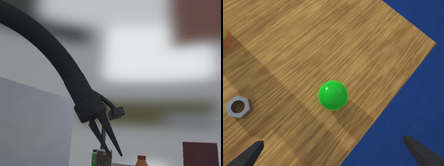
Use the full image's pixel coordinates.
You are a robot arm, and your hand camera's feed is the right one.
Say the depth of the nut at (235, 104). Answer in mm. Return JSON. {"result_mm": 206}
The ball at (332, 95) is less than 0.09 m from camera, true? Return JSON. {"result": false}
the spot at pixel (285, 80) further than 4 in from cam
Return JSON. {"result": true}
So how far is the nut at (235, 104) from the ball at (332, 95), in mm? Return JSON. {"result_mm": 128}
